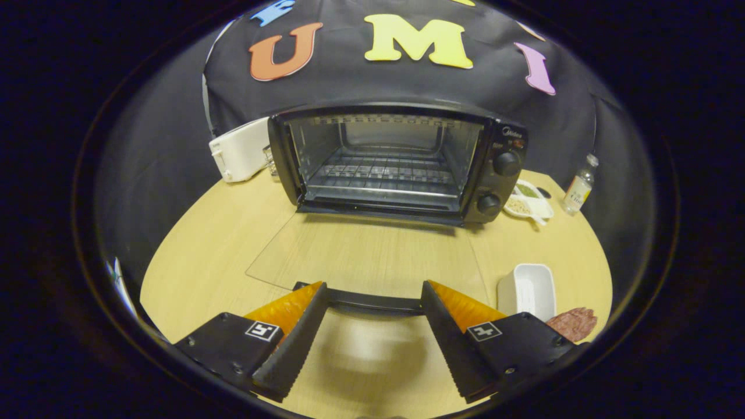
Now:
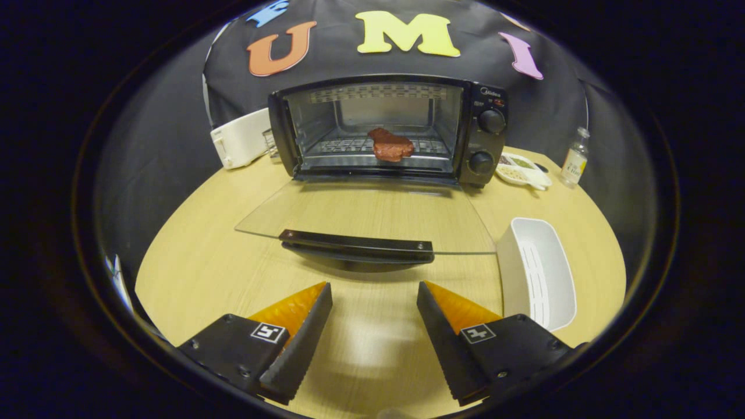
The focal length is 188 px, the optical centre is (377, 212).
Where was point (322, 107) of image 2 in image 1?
[326, 128]
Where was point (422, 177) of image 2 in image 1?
[428, 215]
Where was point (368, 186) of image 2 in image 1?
[372, 221]
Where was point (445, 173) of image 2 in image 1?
[451, 211]
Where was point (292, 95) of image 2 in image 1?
[294, 120]
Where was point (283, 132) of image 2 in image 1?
[286, 162]
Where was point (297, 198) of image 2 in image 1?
[301, 229]
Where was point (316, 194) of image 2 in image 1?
[321, 227]
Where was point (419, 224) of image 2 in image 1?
[422, 266]
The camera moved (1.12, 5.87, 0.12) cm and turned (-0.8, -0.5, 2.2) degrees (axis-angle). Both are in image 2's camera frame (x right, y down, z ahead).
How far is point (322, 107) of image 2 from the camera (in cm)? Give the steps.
Match in image 1: (326, 128)
Lens distortion: too large to triangulate
Estimated depth ≈ 32.4 cm
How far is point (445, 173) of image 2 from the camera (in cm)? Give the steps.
Match in image 1: (451, 211)
Lens distortion: too large to triangulate
Estimated depth ≈ 26.5 cm
